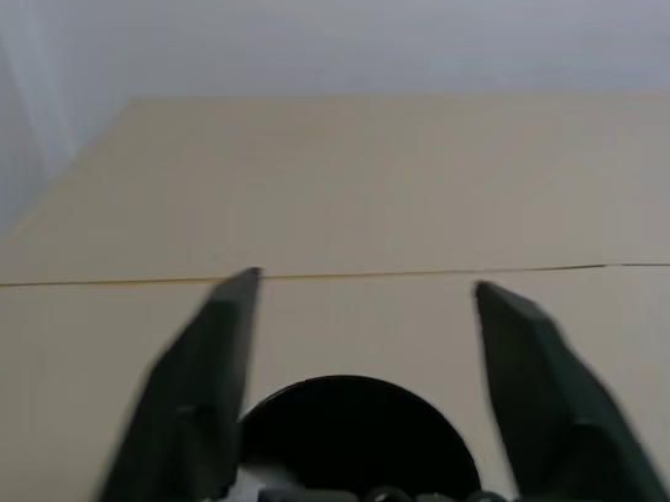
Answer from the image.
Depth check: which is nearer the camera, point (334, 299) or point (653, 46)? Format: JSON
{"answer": "point (334, 299)"}

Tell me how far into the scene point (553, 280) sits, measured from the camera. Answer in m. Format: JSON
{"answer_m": 0.426}

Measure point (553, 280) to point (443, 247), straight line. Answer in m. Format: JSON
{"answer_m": 0.100}

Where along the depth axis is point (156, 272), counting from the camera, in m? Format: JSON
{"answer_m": 0.454}

